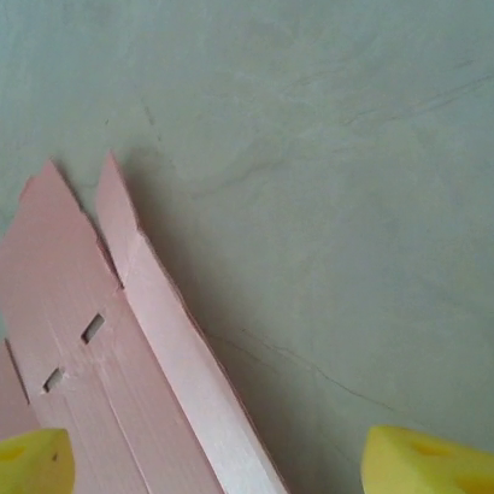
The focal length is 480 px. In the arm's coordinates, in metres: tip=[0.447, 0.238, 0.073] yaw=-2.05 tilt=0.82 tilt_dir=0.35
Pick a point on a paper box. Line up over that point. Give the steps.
Paper box: at (130, 393)
Going straight down, the gripper lands at: (336, 403)
Offset right in the image ≈ -0.092 m
Offset up in the image ≈ -0.009 m (as if seen from straight overhead; perspective puts the point's pixel above the landing spot)
Image right, in the arm's axes = (cos(yaw), sin(yaw)) = (cos(-2.05), sin(-2.05)) = (-0.461, -0.887)
Image up, in the arm's axes = (-sin(yaw), cos(yaw)) = (0.887, -0.461)
Move = offset right × image right + offset up × image up = -0.092 × (-0.461, -0.887) + (-0.009) × (0.887, -0.461) = (0.034, 0.086) m
Goal = tip + move = (0.447, 0.238) + (0.034, 0.086) = (0.481, 0.324) m
Length of the move = √(0.034² + 0.086²) = 0.092 m
Lined up to begin with (within 0.02 m)? 0.092 ≥ 0.02, so no
